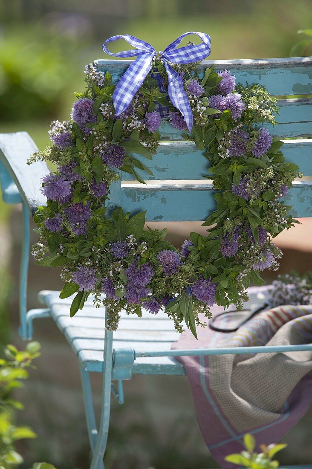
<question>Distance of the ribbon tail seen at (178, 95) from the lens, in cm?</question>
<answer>108.4 centimeters</answer>
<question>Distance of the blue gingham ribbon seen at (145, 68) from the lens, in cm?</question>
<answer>108.6 centimeters</answer>
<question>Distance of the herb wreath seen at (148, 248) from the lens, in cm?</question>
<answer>115.0 centimeters</answer>
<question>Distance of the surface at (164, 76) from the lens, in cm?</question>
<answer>110.7 centimeters</answer>
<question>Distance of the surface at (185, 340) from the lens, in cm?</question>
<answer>136.8 centimeters</answer>
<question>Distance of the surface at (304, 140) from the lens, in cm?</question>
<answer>116.9 centimeters</answer>
